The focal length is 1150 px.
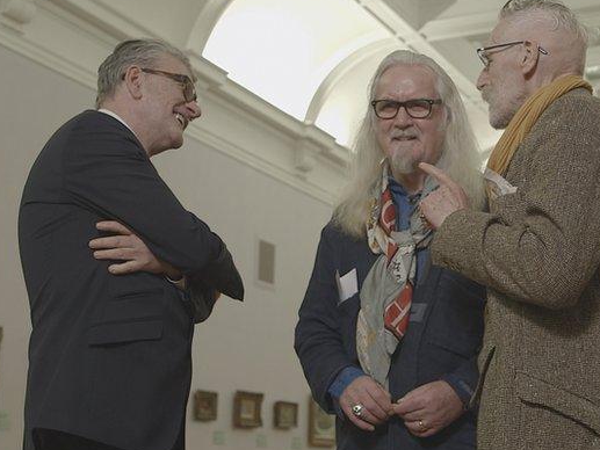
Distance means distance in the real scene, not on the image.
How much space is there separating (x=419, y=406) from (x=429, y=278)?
1.37ft

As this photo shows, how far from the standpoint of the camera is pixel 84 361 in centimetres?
298

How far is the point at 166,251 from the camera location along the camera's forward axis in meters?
3.16

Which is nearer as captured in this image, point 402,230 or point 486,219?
point 486,219

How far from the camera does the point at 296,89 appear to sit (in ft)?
54.0

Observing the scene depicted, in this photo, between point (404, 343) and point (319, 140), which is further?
point (319, 140)

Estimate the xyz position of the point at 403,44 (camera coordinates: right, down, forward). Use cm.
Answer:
(146, -255, 1617)

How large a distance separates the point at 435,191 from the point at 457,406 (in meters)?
0.61

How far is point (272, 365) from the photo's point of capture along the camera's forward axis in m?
15.4

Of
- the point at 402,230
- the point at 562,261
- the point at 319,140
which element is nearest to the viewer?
the point at 562,261

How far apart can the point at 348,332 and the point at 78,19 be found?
30.1ft

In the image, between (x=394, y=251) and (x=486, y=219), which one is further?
(x=394, y=251)

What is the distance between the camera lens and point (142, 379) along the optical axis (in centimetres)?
301

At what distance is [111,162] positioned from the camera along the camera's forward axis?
3.21m

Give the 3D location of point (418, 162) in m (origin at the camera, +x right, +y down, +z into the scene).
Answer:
(0.37, -0.19, 3.53)

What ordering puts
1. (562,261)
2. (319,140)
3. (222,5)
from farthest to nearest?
(319,140)
(222,5)
(562,261)

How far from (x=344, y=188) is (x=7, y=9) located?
793cm

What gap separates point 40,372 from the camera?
304cm

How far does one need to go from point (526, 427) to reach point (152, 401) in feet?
3.37

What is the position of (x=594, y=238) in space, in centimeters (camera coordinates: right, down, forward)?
(66, 3, 254)

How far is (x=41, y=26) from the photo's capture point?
11.6m

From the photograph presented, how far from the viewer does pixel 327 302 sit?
11.7 ft

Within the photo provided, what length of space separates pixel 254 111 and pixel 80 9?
372 cm
